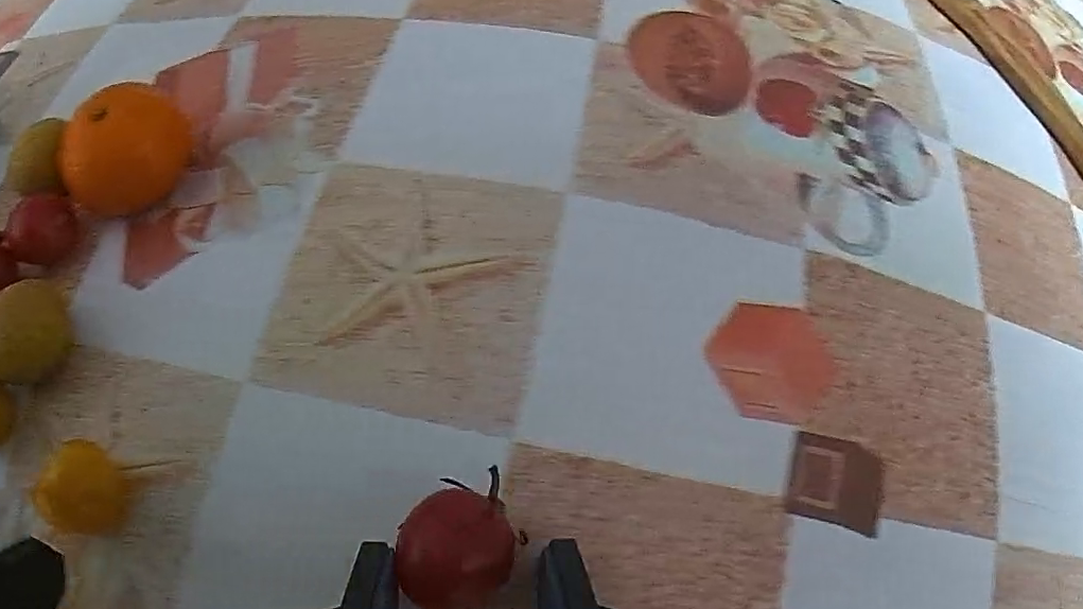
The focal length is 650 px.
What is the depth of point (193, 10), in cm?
20.3
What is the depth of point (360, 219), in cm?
16.0
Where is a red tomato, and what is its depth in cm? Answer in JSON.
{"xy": [454, 549], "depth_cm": 11.1}
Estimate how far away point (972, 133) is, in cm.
16.5
